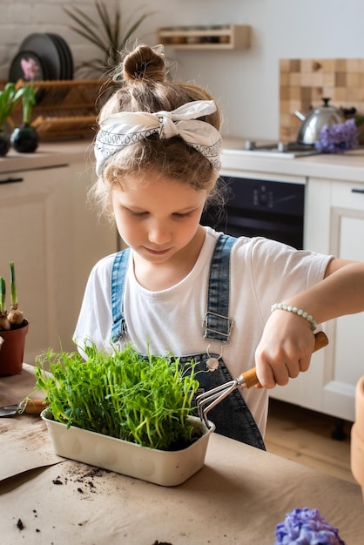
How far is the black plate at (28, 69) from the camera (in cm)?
350.6
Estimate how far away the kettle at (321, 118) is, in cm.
315.2
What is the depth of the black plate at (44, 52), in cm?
355.5
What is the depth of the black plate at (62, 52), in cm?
354.1
